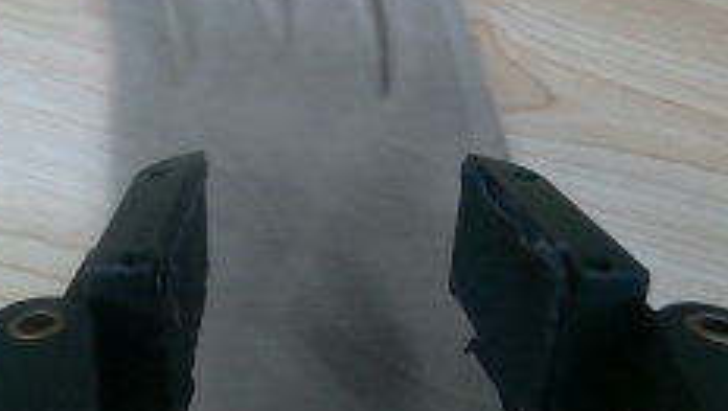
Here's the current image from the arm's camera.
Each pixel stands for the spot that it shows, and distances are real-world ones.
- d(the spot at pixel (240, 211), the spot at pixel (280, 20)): 48 millimetres.
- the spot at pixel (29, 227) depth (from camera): 137 millimetres.
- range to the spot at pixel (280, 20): 147 millimetres.
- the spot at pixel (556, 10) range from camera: 178 millimetres.
